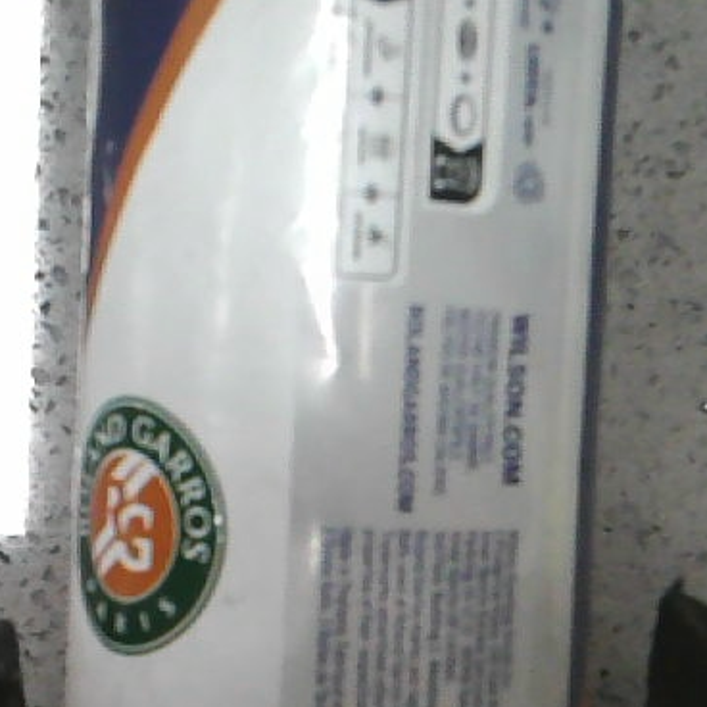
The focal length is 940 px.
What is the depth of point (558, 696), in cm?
11.2
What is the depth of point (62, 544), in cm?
17.0
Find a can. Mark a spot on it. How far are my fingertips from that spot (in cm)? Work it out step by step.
Where the fingertips would meet: at (344, 679), depth ≈ 11.7 cm
Can: at (327, 364), depth ≈ 10.1 cm
Ahead = object depth − fingertip depth = 10.1 − 11.7 = -1.6 cm
Right of the fingertips ≈ -0.2 cm
Down from the fingertips ≈ -3.8 cm
Straight-line distance = √(ahead² + right² + down²) = √((-1.6)² + (-0.2)² + (-3.8)²) = 4.1 cm
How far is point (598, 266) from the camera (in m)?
0.12
